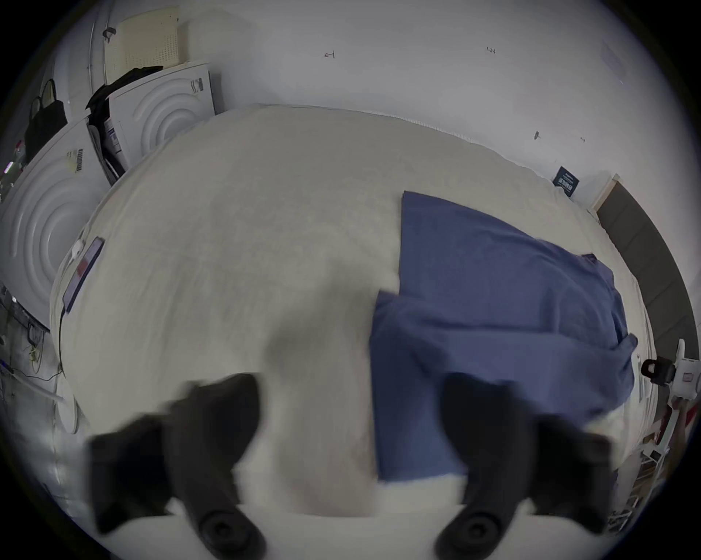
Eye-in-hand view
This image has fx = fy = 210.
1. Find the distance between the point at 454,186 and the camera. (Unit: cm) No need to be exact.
33 cm
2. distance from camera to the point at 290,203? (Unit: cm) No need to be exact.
26 cm
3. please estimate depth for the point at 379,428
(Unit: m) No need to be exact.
0.13 m
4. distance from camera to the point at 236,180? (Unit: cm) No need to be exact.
29 cm
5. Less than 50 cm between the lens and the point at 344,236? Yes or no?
yes
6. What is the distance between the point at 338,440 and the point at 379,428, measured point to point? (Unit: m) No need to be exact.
0.03 m
